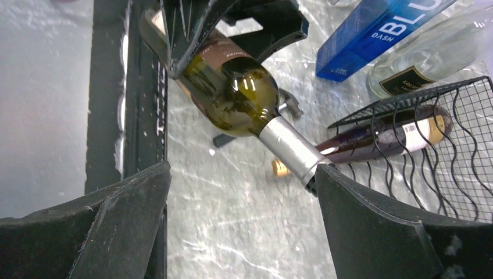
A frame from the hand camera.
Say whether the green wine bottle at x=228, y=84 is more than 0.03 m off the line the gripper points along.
no
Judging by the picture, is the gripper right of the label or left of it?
right
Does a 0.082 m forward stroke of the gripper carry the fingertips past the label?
no
